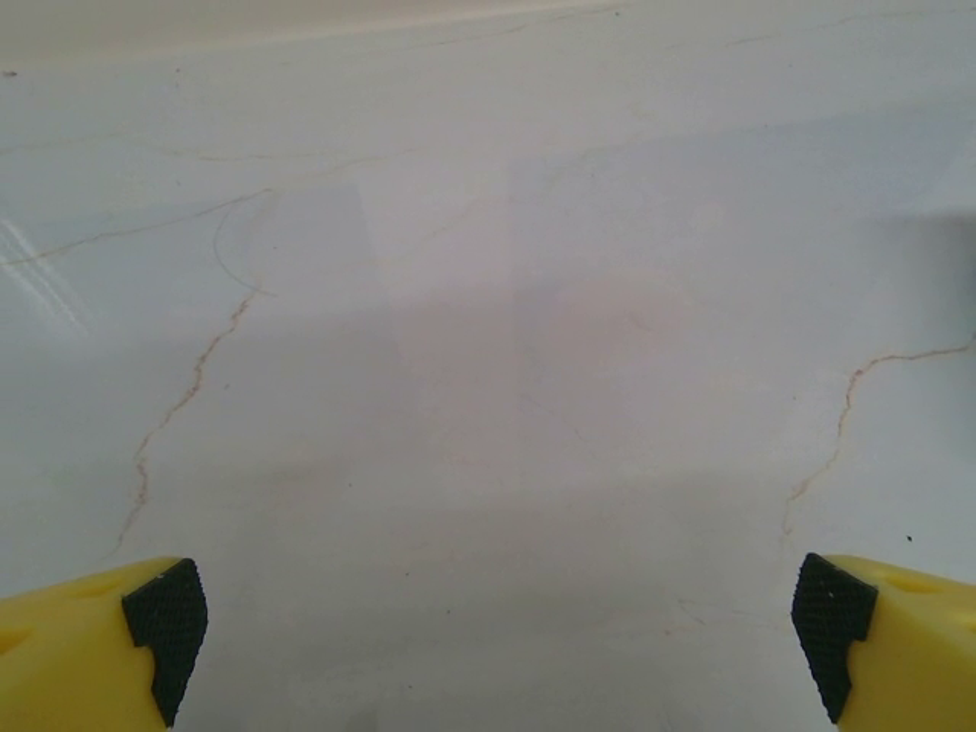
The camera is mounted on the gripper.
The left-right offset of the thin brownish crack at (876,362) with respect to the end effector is 4.7 in to the right.
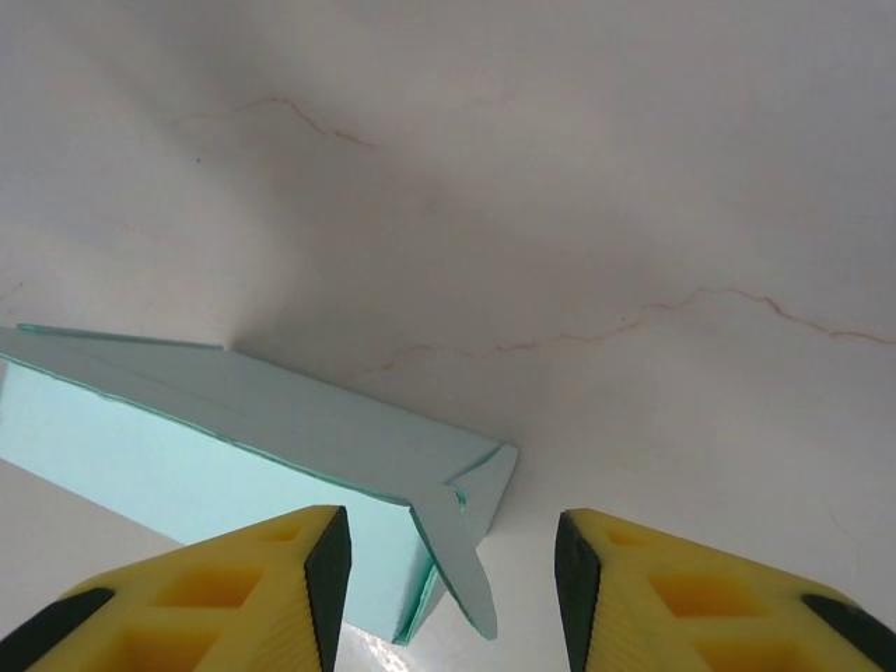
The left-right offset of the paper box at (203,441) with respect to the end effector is 2.6 in to the left.
